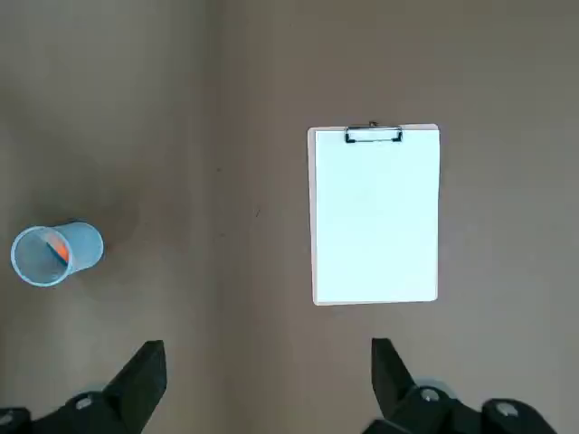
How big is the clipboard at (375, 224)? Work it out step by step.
Physical size ~ 31.3 cm
Endpoints: (372, 122), (378, 302)
Size in pixels = sqrt((378 - 372)**2 + (302 - 122)**2) = 180 px
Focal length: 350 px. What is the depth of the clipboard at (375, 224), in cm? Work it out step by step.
Distance from the camera = focal length * physical size / size in pixels = 350 * 31.3 / 180 = 60.9 cm
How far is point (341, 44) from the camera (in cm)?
57.8
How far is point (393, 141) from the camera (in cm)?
59.3
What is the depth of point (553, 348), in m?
0.63
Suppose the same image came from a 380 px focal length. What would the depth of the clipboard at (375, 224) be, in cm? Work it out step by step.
Distance from the camera = focal length * physical size / size in pixels = 380 * 31.3 / 180 = 66.1 cm
